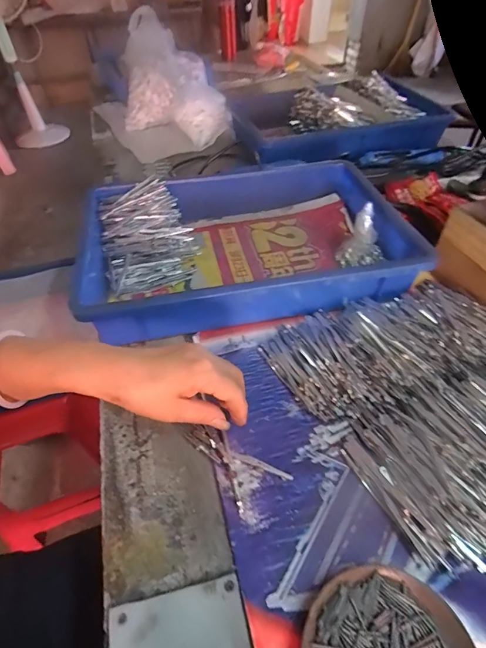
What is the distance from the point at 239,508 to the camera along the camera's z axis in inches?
12.13

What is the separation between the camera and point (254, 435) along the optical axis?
1.173 feet

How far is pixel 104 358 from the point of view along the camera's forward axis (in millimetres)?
280

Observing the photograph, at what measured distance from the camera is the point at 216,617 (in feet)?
0.840

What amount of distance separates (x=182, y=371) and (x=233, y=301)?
0.143 meters

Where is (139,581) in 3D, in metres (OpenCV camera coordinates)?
(-0.080, 0.201, 0.278)

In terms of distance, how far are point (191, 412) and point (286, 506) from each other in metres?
0.118

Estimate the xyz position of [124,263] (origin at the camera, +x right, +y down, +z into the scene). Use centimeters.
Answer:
(-16.7, -8.5, 50.2)

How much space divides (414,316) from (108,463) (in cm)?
37.4

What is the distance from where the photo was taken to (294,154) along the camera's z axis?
0.726 metres

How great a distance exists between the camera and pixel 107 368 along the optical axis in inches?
10.89

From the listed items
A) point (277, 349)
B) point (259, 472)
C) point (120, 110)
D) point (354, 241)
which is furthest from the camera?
point (120, 110)

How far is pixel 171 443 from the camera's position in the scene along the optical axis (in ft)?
1.149

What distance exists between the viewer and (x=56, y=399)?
1.940 ft

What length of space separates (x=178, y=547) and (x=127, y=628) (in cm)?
5.9

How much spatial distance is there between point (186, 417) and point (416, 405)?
23.1cm

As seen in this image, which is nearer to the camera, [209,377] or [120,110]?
[209,377]

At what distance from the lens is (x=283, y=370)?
1.321 ft

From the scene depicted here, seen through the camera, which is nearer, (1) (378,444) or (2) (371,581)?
(2) (371,581)

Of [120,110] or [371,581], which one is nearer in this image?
[371,581]

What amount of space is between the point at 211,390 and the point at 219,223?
39.1 cm

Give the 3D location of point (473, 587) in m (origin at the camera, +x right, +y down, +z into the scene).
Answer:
(0.177, 0.203, 0.274)

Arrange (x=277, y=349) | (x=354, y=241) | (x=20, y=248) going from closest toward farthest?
(x=277, y=349)
(x=354, y=241)
(x=20, y=248)
